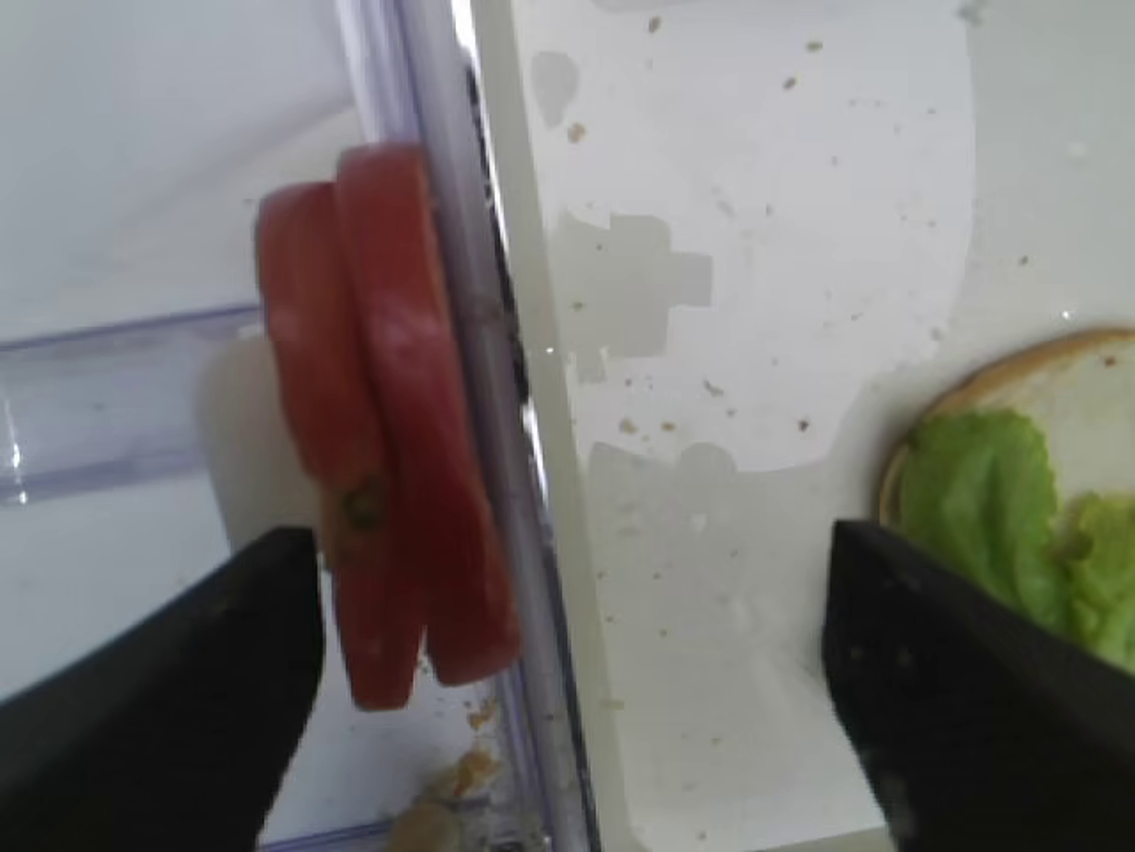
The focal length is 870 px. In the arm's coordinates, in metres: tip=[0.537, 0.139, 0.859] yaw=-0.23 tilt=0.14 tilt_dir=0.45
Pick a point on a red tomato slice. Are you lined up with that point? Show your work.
Red tomato slice: pixel (332, 416)
Spot straight below the gripper: (533, 417)
Offset right in the image ≈ -0.034 m
Offset up in the image ≈ 0.019 m
Image right, in the arm's axes = (cos(yaw), sin(yaw)) = (cos(-0.23), sin(-0.23)) = (0.974, -0.228)
Image up, in the arm's axes = (-sin(yaw), cos(yaw)) = (0.228, 0.974)
Move = offset right × image right + offset up × image up = -0.034 × (0.974, -0.228) + 0.019 × (0.228, 0.974) = (-0.029, 0.026) m
Goal = tip + move = (0.537, 0.139) + (-0.029, 0.026) = (0.508, 0.165) m
Length of the move = √((-0.029)² + 0.026²) = 0.039 m
Lined up (within 0.02 m)? 0.039 ≥ 0.02, so no
